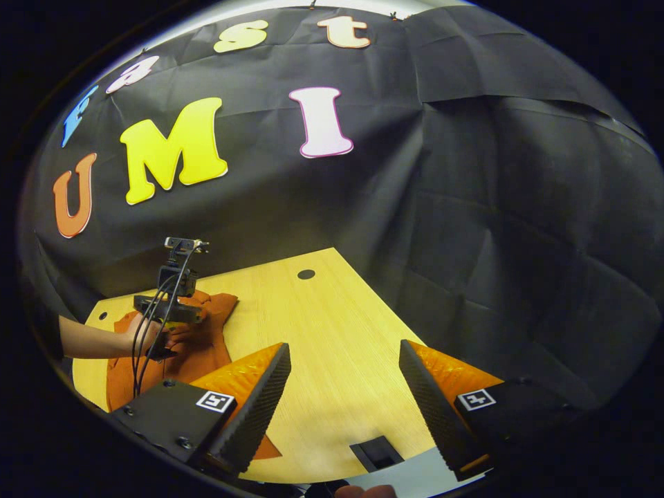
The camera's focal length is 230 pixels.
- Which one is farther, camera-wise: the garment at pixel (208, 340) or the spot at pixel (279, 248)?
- The spot at pixel (279, 248)
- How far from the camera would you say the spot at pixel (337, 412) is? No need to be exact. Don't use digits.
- Two hundred sixty-four millimetres
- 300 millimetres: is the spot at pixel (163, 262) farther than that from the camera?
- Yep
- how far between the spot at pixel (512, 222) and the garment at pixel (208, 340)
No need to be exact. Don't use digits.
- Eight hundred sixty-six millimetres
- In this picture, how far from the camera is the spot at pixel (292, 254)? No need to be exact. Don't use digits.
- Eight hundred four millimetres
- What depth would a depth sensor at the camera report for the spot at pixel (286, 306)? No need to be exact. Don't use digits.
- Five hundred fifty millimetres
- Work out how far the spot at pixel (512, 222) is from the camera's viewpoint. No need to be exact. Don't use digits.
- Four hundred seventy-five millimetres
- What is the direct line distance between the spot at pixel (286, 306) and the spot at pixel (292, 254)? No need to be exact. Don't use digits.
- Two hundred ninety-three millimetres
